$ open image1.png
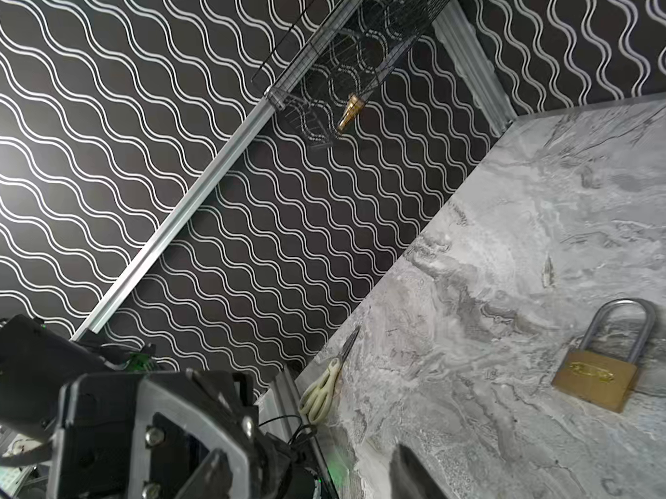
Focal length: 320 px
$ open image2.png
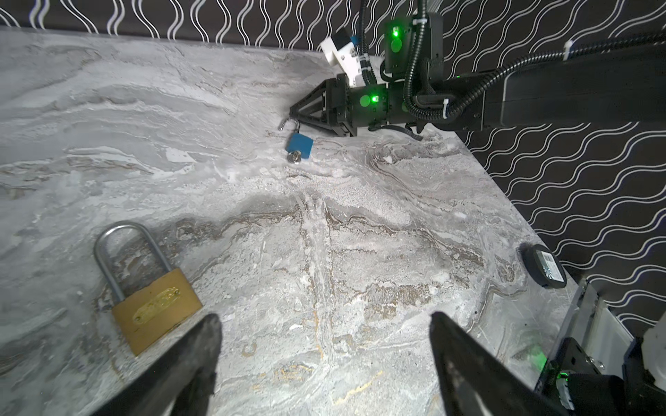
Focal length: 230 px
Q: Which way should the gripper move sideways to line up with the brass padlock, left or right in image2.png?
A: left
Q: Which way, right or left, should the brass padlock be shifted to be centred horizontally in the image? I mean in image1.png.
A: left
